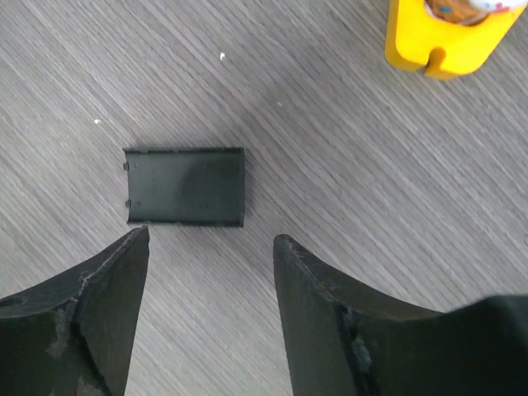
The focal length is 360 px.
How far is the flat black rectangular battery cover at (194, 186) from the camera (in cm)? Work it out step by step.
Actual size ≈ 6.1 cm
Edge pixels: (128, 186), (244, 186)
Size in the image = 244 − 128 = 116 px
Depth = focal length × actual size ÷ size in the image = 360 × 6.1 ÷ 116 = 18.9 cm
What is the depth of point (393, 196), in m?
0.172
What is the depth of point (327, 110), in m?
0.170
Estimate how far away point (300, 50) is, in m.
0.167
